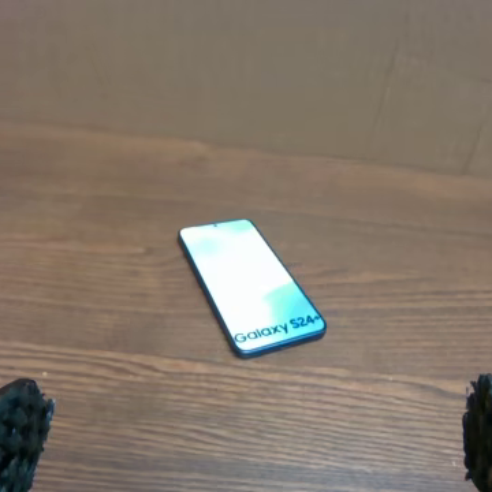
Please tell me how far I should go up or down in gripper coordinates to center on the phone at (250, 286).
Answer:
down by 0.117 m
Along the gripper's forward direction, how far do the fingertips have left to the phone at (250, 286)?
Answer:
around 0.243 m
